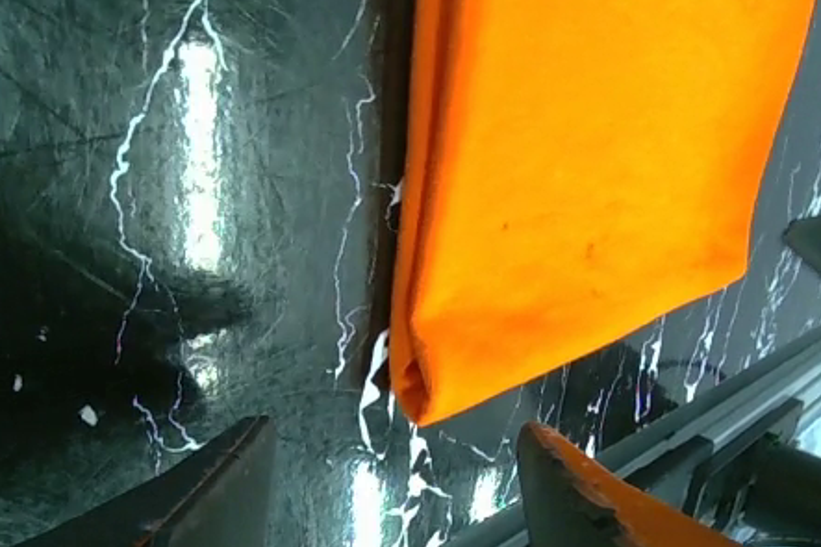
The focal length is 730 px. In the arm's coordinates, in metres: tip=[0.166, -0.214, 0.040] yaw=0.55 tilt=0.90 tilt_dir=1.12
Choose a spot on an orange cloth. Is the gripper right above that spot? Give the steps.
Orange cloth: at (610, 41)
Spot straight below the gripper: (293, 386)
Gap right in the picture ≈ 0.099 m
Gap up in the picture ≈ 0.075 m
Picture right, in the arm's axes = (cos(yaw), sin(yaw)) = (cos(0.55), sin(0.55)) = (0.853, 0.523)
Picture up, in the arm's axes = (-sin(yaw), cos(yaw)) = (-0.523, 0.853)
Move = gap right × picture right + gap up × picture up = 0.099 × (0.853, 0.523) + 0.075 × (-0.523, 0.853) = (0.045, 0.116) m
Target = tip + move = (0.166, -0.214) + (0.045, 0.116) = (0.211, -0.098) m
Length of the move = √(0.045² + 0.116²) = 0.124 m
Lined up (within 0.02 m)? 0.124 ≥ 0.02, so no
